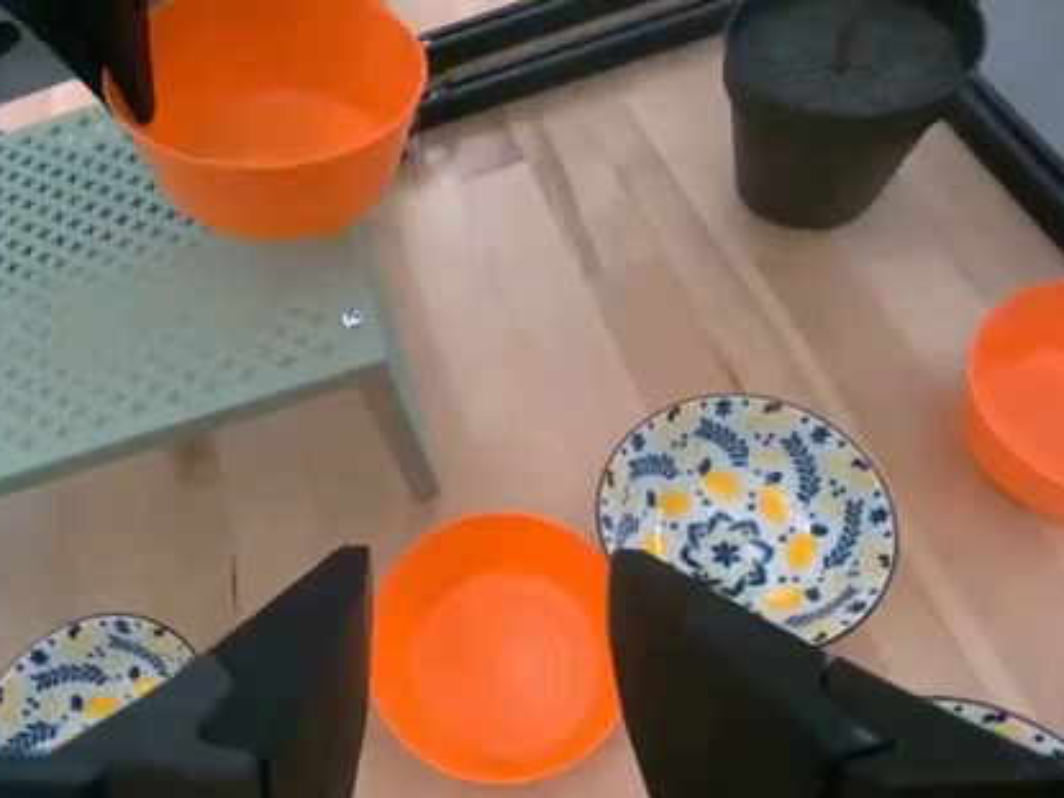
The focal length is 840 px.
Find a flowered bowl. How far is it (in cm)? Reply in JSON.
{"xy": [744, 514], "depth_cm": 40.7}
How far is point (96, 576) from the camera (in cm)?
47.5
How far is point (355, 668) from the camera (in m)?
0.09
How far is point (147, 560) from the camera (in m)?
0.47
